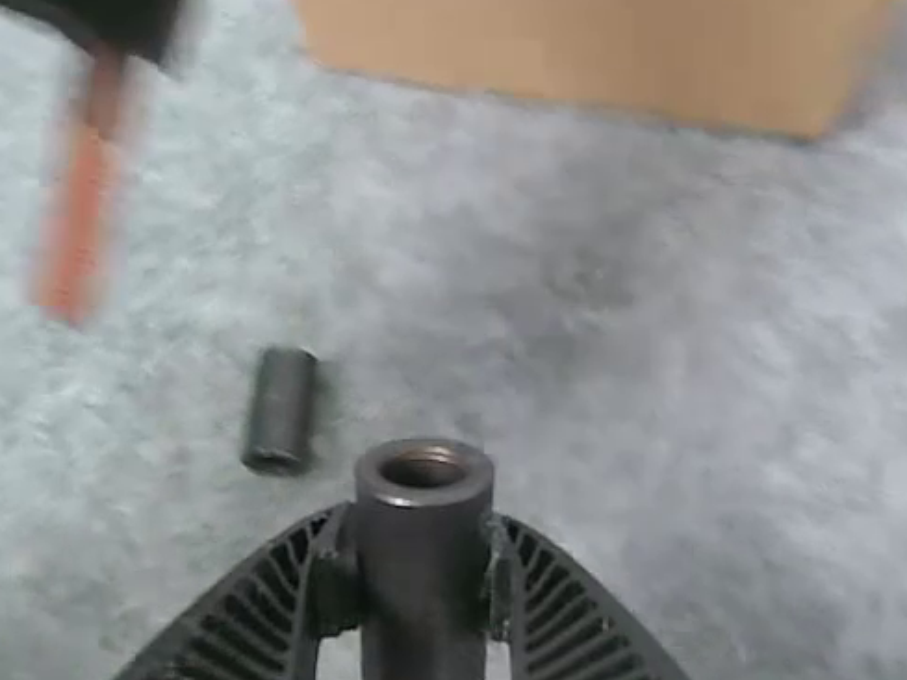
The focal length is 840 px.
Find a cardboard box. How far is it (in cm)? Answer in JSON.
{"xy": [728, 37], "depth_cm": 25.2}
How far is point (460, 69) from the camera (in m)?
0.292
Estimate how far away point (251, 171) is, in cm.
29.3
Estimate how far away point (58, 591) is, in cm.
23.3
